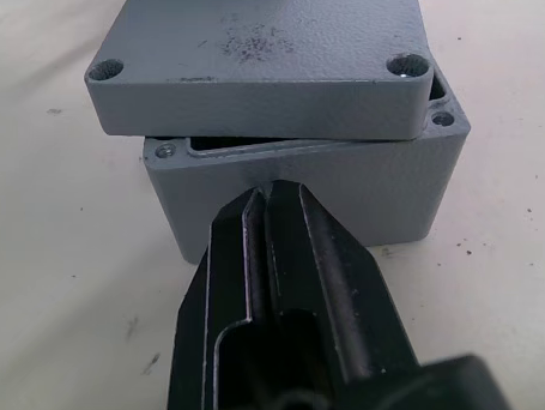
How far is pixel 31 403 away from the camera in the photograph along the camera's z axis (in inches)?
4.57

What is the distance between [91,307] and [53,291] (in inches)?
0.52

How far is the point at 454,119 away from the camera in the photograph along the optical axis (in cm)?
10.1

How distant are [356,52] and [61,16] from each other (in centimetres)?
20.4

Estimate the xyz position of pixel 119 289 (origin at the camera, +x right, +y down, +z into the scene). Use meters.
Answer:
(-0.045, 0.025, 0.135)

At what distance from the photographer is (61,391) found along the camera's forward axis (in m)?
0.118

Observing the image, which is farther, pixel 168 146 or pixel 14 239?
pixel 14 239

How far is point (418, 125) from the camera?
0.312 ft

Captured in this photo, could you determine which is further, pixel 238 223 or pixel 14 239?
pixel 14 239

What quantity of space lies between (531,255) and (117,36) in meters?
0.122

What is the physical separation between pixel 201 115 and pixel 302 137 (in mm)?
21

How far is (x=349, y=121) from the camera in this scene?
94 millimetres

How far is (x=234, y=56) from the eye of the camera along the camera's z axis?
94 mm

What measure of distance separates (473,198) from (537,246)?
2.1 cm

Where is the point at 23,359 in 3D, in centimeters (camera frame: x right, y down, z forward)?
(-6.7, 4.1, 12.2)

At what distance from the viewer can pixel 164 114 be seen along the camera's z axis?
9.6 centimetres

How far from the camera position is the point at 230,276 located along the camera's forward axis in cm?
7.7

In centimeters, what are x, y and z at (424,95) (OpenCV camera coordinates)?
(2.9, -2.1, 9.0)

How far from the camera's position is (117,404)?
0.386 ft

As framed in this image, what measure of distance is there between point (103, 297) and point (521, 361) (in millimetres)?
108
